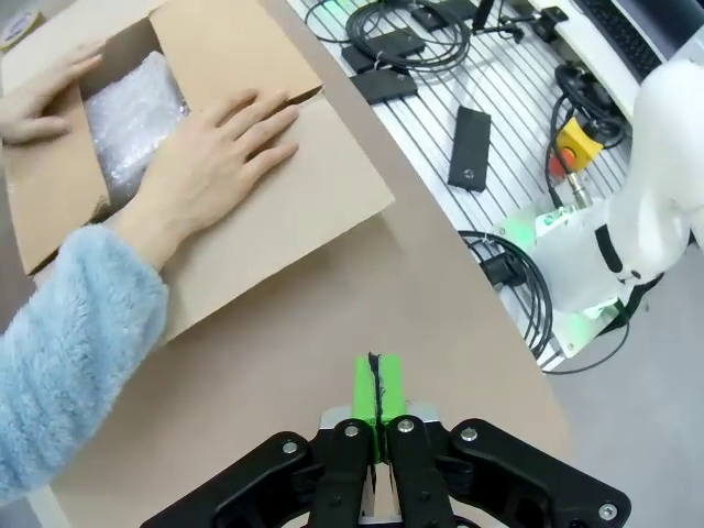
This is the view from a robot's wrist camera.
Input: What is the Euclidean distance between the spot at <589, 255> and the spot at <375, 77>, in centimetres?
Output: My estimate is 45.1 cm.
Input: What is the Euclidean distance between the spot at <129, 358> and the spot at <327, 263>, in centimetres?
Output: My estimate is 22.7 cm.
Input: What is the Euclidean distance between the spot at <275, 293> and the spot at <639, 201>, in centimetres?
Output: My estimate is 39.1 cm.
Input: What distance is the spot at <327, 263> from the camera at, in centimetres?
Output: The depth is 41.9 cm.
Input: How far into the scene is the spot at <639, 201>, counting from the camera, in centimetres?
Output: That's 32.4 cm.
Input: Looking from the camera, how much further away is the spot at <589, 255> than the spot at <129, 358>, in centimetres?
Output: Looks like 18.2 cm.
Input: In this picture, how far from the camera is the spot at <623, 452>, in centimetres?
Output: Close to 110.6 cm.
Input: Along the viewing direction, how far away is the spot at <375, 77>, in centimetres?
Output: It's roughly 63.5 cm from the lens.
